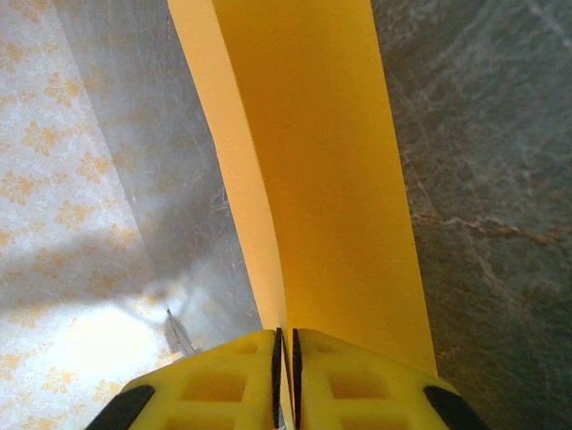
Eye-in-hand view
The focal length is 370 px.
Give the depth of the spot at x=7, y=89 relative to the camera. Tell me briefly. Roughly 595 millimetres.
Has the spot at x=389, y=361 got more than 34 millimetres of space between it and the camera? True or false? true
The spot at x=161, y=352 is how far from the camera? Tell me briefly. Somewhere near 769 millimetres.
Is the spot at x=186, y=345 farther from the camera than the spot at x=69, y=33, or is it the other way around? Tell me briefly. The spot at x=186, y=345 is more distant.
The spot at x=422, y=71 is how far from the camera? Tell me briefly. Around 60 millimetres.
I want to know how far the spot at x=421, y=156 is from the camera. Tell me briefly. Estimated at 67 millimetres.
Judging from the image, how far is the spot at x=422, y=71 from the spot at x=421, y=156? Tell me briefly. Around 15 millimetres, point to point.
